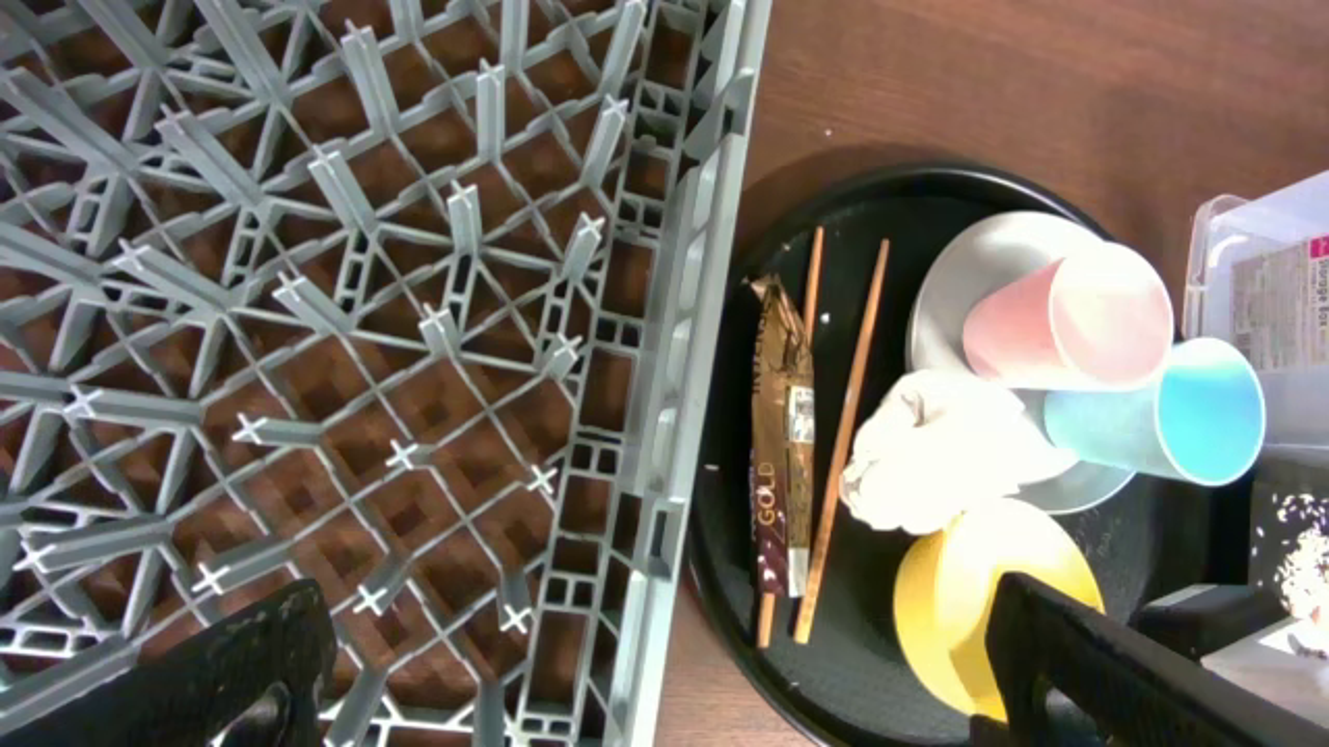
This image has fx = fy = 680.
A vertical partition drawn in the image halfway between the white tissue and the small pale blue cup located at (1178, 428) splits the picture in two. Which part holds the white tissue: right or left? Left.
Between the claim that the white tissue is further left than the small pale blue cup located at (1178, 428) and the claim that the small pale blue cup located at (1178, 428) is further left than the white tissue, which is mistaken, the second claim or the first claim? The second claim.
